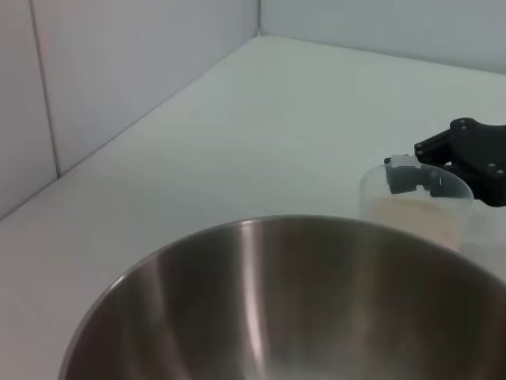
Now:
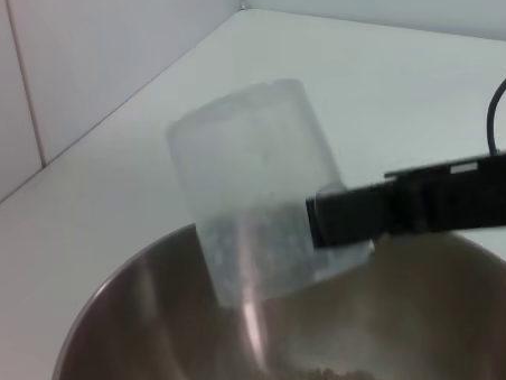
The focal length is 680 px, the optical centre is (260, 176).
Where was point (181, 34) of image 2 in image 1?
[197, 56]
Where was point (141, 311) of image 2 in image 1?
[149, 311]
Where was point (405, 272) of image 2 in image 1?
[405, 288]
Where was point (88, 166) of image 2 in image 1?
[102, 178]
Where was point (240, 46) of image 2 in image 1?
[253, 71]
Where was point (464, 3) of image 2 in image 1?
[472, 39]
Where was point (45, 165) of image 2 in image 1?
[60, 175]
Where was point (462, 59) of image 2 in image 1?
[469, 93]
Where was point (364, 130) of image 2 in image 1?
[370, 155]
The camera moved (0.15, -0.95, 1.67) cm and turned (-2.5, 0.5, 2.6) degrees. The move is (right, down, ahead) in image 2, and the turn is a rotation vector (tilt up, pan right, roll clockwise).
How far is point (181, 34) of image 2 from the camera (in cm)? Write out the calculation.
Same point in image 1: (197, 56)
Lens distortion: small
With the camera's turn undone = (197, 56) rotated by (2.5, -0.5, -2.6) degrees = (184, 28)
Disparity in y = 28 - 34 = -6 px, too small to triangulate
Depth ≈ 73.0 cm
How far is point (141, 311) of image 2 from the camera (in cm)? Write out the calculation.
Same point in image 1: (149, 311)
Lens distortion: small
With the camera's turn undone = (149, 311) rotated by (2.5, -0.5, -2.6) degrees = (149, 286)
Disparity in y = 286 - 311 = -25 px
Pixels from centre = 286 - 176 = 110 px
Depth = (focal length * move down - pixels from centre * move ahead) / disparity = (680 * (-0.95) - 110 * 1.67) / (-25) = (-646 - 183.7) / (-25) = -829.7 / (-25) = 33.2 cm
